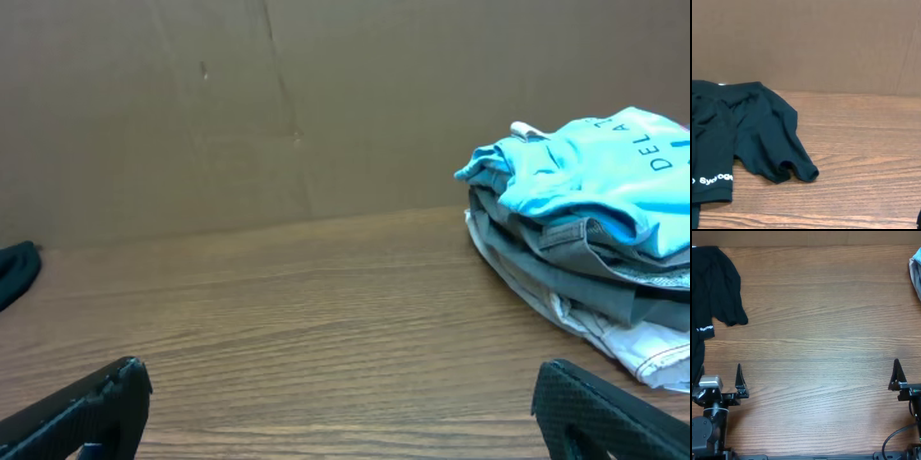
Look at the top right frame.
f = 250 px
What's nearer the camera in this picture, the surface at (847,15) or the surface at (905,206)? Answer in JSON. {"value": "surface at (905,206)"}
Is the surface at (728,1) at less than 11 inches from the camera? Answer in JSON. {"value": false}
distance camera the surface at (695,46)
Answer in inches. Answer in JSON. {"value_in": 22.1}
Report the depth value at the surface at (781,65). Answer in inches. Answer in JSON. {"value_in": 23.2}
